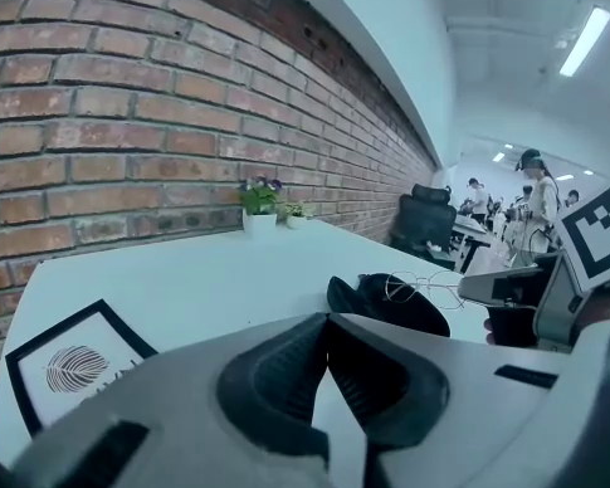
<question>Estimate how far from the lens point x=401, y=263 is. Give it in millimeters. Leave out the unit.</question>
<answer>481</answer>
<question>Camera-to-case @ x=393, y=303 range in millimeters? Leave out the unit.</question>
<answer>269</answer>
<question>Which is at less depth: point x=193, y=249 or point x=354, y=308?</question>
<answer>point x=354, y=308</answer>
<question>Is point x=374, y=232 or point x=479, y=181 the nearer one?</question>
<answer>point x=374, y=232</answer>
<question>How far is the case @ x=393, y=303 located from point x=369, y=206 in millimeters? Leave out the unit.</question>
<answer>938</answer>
